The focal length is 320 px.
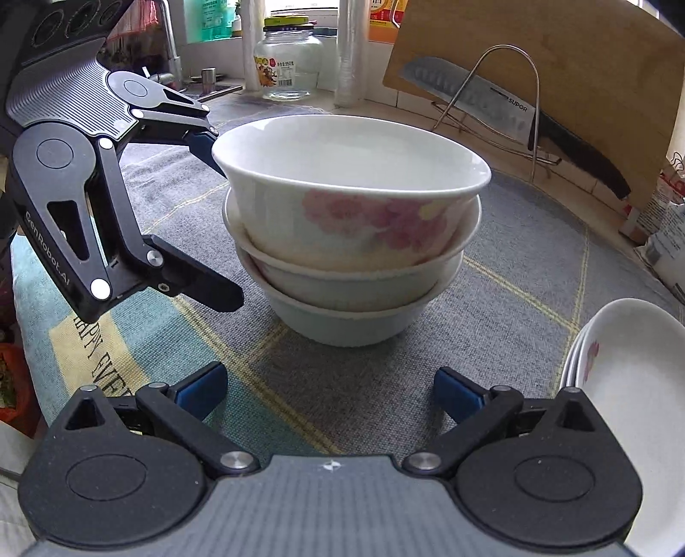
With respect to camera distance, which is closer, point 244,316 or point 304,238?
point 304,238

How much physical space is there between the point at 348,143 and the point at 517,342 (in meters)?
0.150

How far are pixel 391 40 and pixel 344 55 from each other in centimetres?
8.3

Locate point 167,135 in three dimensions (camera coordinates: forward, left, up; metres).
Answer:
(0.155, 0.097, 0.093)

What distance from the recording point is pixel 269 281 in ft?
0.373

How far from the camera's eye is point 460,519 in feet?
0.123

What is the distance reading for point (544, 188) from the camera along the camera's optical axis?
297 millimetres

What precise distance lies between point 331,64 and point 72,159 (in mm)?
512

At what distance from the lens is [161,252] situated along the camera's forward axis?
114mm

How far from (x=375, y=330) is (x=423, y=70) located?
0.337 meters

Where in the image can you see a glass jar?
(288, 64)

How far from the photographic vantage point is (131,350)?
0.156 meters

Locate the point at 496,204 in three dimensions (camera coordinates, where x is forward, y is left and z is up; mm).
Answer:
(261, -152, 81)

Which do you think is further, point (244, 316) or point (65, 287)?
point (244, 316)

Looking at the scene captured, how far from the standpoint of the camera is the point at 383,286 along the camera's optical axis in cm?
10.7

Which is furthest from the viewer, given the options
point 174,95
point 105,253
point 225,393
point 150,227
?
point 150,227

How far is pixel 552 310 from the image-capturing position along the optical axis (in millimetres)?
181

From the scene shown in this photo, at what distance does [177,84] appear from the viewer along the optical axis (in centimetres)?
56.8
